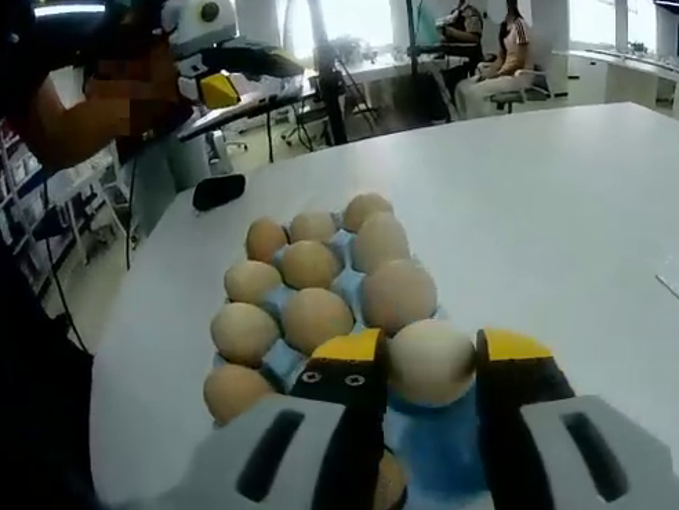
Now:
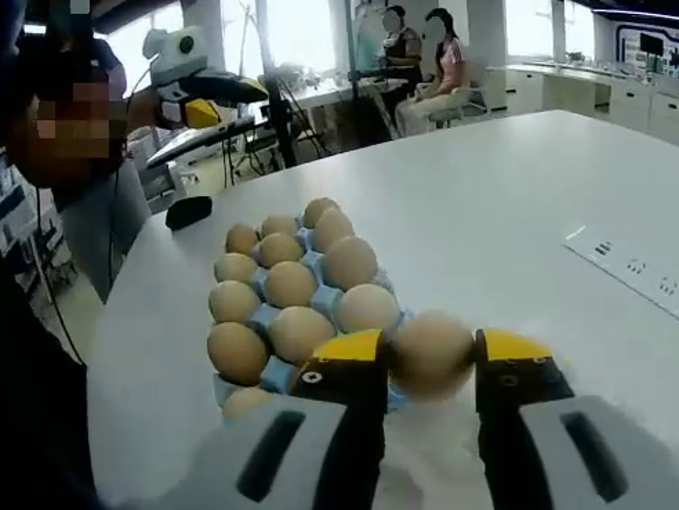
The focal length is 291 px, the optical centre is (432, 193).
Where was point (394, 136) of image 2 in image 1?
[453, 115]
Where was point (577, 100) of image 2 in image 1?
[640, 92]
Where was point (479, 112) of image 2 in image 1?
[542, 97]
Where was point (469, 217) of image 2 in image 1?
[546, 228]
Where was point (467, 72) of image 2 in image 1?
[530, 54]
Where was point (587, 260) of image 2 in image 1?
[675, 300]
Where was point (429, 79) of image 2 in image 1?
[491, 59]
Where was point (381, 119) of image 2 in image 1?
[440, 97]
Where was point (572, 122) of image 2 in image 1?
[646, 118]
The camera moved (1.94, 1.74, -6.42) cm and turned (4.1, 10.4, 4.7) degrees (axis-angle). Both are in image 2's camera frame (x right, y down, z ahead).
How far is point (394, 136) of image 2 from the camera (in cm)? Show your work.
Same point in image 1: (453, 115)
Lens distortion: small
Corrected for the turn = (453, 115) rotated by (-4.1, -10.4, -4.7) degrees = (395, 137)
Disparity in x = 395 − 394 = 1 px, too small to triangulate
Depth ≈ 210.6 cm
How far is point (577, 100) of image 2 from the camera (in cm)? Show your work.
Same point in image 1: (640, 92)
Lens distortion: too large to triangulate
Depth ≈ 292.0 cm
